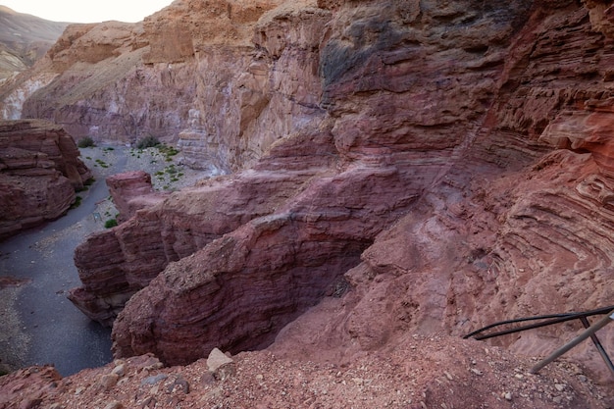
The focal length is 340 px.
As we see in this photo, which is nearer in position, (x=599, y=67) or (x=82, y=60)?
(x=599, y=67)

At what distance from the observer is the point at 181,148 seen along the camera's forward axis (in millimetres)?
27594

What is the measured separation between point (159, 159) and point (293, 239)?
87.3ft

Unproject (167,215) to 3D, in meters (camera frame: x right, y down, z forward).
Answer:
(-4.15, 0.32, 10.08)

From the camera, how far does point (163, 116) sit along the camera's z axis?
117 ft

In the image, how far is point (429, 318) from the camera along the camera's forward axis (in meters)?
5.00

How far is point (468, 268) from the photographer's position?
542 cm

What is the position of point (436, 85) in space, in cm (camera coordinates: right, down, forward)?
(271, -248, 709)

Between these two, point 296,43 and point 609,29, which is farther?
point 296,43

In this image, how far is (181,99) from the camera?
34.1 metres

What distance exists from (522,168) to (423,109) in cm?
232

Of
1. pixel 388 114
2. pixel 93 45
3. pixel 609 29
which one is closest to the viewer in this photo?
pixel 609 29

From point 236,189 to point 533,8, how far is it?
7511 millimetres

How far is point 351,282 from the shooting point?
7.22 m

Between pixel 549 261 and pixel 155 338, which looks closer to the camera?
pixel 549 261

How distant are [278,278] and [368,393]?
498cm

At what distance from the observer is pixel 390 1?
7156mm

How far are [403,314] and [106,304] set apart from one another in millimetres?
11726

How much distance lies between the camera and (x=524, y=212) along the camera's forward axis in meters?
4.77

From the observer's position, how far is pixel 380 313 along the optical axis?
5703 millimetres

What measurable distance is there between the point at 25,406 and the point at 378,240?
21.6 ft

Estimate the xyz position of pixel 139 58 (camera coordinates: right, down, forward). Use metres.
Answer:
(-18.86, -16.48, 38.28)

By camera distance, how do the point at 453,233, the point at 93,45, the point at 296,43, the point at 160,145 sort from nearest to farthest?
the point at 453,233 < the point at 296,43 < the point at 160,145 < the point at 93,45
